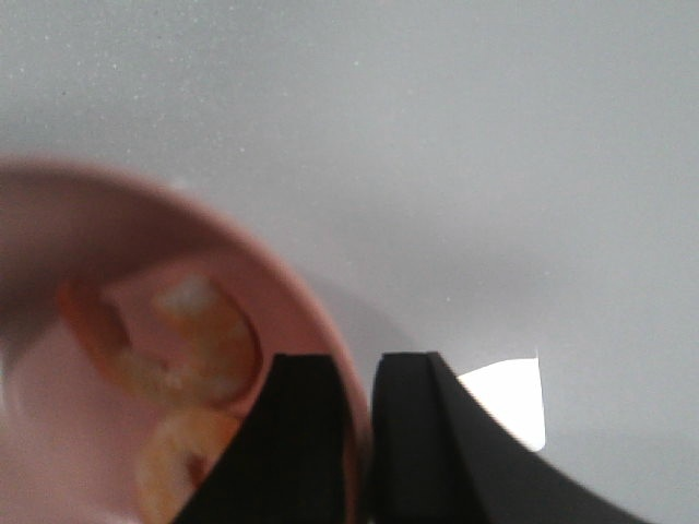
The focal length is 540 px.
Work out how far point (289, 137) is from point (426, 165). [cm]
around 3.8 centimetres

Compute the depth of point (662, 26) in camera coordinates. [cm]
around 14.3 centimetres

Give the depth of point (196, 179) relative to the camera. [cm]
around 14.7 centimetres

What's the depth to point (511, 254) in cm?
around 14.8 centimetres

